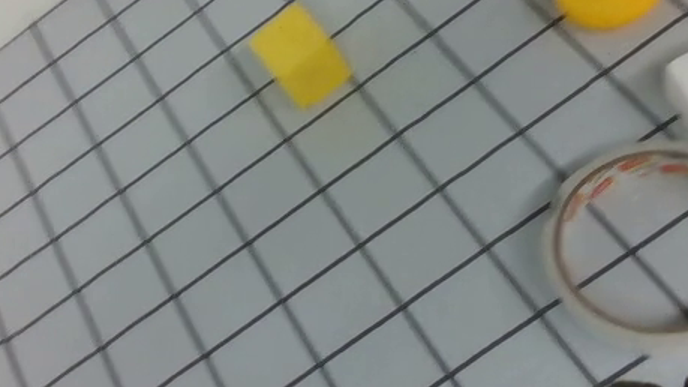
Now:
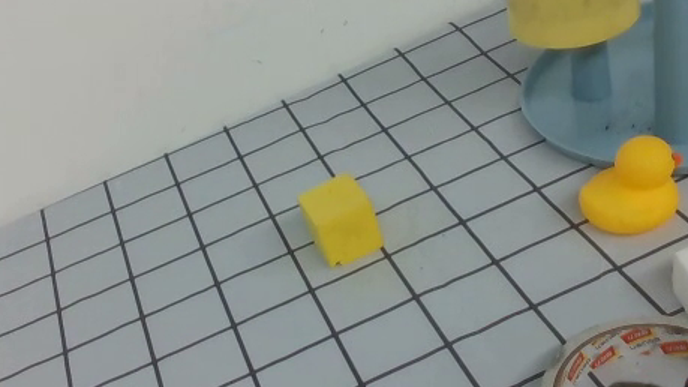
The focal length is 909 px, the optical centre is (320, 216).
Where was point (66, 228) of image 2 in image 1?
[10, 90]
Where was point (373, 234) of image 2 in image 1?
[338, 67]
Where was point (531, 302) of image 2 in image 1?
[518, 126]
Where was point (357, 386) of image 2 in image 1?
[355, 247]
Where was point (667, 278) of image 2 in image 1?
[658, 81]
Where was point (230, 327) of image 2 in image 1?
[213, 193]
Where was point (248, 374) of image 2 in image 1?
[243, 245]
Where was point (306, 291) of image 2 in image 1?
[281, 141]
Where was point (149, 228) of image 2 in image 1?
[98, 80]
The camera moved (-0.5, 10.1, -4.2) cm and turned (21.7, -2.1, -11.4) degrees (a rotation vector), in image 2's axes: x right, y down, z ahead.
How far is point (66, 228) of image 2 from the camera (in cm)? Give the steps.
In image 1: (10, 90)
Lens distortion: small
Without the rotation = (10, 90) rotated by (-21.7, 2.1, 11.4) degrees = (41, 380)
Shift in y = 380 - 228 = 152 px
Pixels from centre = 380 - 216 = 164 px
Depth = (focal length · move down - pixels from centre · move ahead) / shift = (909 · 10.1 - 164 · (-4.2)) / 152 = (9180.9 - (-688.8)) / 152 = 9869.7 / 152 = 64.9 cm
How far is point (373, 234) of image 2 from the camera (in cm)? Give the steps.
In image 1: (338, 67)
Lens distortion: small
Without the rotation = (338, 67) rotated by (-21.7, 2.1, 11.4) degrees = (367, 424)
Shift in y = 424 - 234 = 190 px
Pixels from centre = 424 - 216 = 208 px
Depth = (focal length · move down - pixels from centre · move ahead) / shift = (909 · 10.1 - 208 · (-4.2)) / 190 = (9180.9 - (-873.6)) / 190 = 10054.5 / 190 = 52.9 cm
